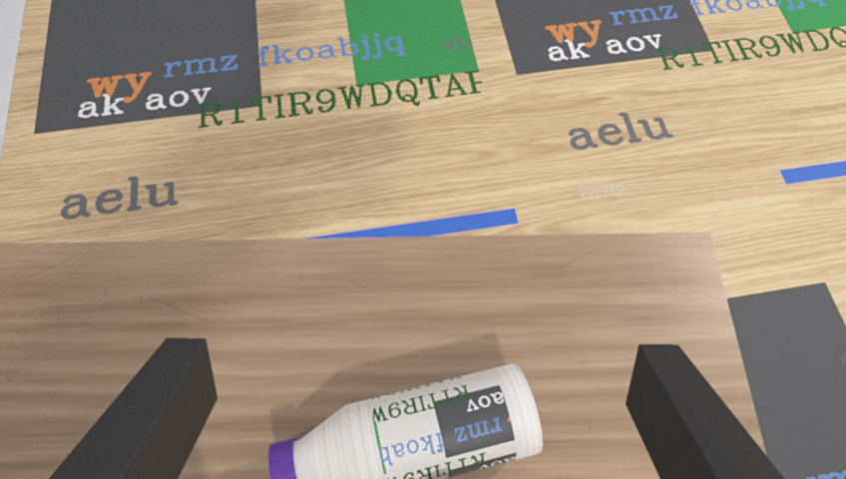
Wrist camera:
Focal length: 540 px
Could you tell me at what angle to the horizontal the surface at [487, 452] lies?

46 degrees

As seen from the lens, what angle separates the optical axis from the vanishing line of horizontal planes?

67 degrees

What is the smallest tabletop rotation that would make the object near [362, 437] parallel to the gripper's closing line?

14 degrees

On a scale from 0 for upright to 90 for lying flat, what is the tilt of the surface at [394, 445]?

82 degrees

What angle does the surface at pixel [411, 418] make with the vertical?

73 degrees

